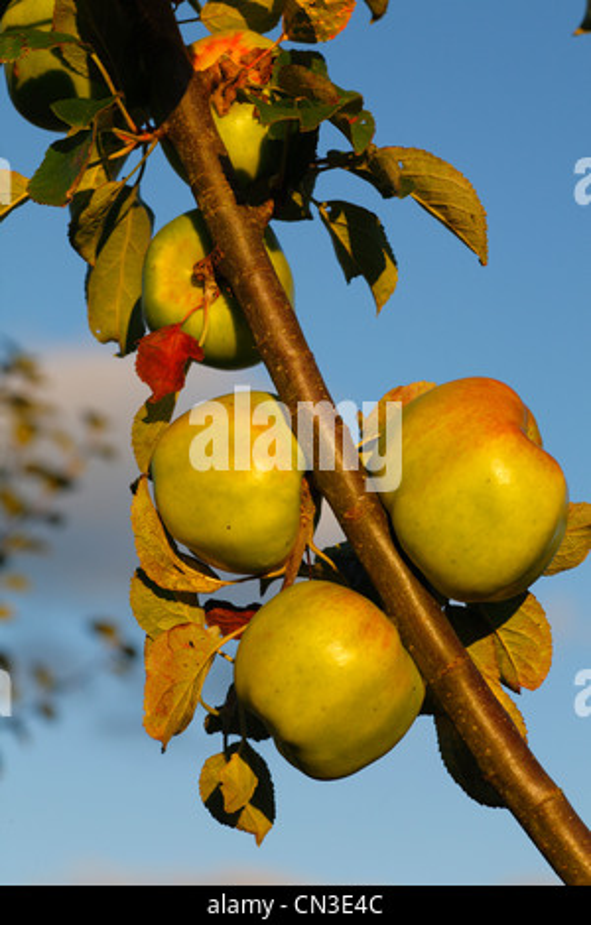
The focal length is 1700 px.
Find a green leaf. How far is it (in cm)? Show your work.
Pixel: (121, 274)
Edge pixels: (111, 341), (132, 187)
Size in pixels = √((132 - 111)² + (341 - 187)²) = 155 px
Actual size ≈ 6.3 cm
Distance = focal length × actual size / size in pixels = 1700 × 6.3 / 155 = 69.1 cm
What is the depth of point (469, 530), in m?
0.570
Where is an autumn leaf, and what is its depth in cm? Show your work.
Pixel: (176, 678)
Edge pixels: (156, 739), (194, 622)
Size in pixels = √((194 - 156)² + (739 - 622)²) = 123 px
Actual size ≈ 4.3 cm
Distance = focal length × actual size / size in pixels = 1700 × 4.3 / 123 = 59.4 cm
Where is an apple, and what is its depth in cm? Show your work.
Pixel: (477, 491)
Edge pixels: (458, 380), (493, 599)
Size in pixels = √((493 - 458)² + (599 - 380)²) = 222 px
Actual size ≈ 7.5 cm
Distance = focal length × actual size / size in pixels = 1700 × 7.5 / 222 = 57.4 cm
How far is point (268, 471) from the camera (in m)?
0.592
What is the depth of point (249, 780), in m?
0.611
